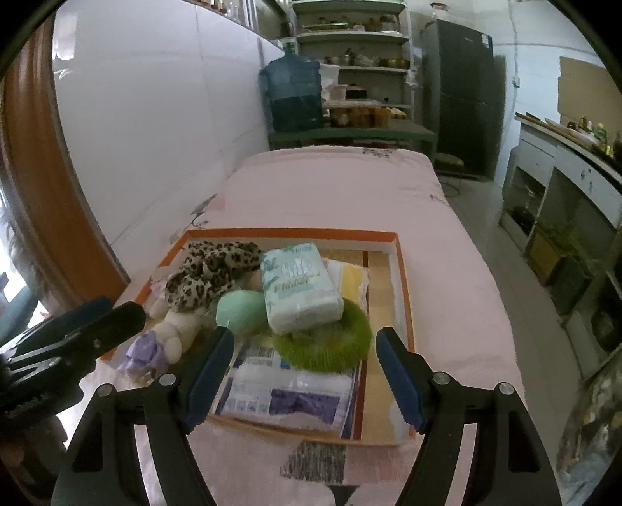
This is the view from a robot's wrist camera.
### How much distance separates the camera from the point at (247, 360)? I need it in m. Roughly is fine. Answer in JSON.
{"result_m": 0.18}

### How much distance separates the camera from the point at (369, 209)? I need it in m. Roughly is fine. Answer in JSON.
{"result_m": 0.38}

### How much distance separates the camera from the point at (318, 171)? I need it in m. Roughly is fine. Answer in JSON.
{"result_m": 0.52}

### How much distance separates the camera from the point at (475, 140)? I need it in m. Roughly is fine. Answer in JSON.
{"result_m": 1.55}

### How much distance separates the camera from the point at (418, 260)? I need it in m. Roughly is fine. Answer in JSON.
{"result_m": 0.29}

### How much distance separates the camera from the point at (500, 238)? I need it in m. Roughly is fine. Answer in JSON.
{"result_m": 1.11}

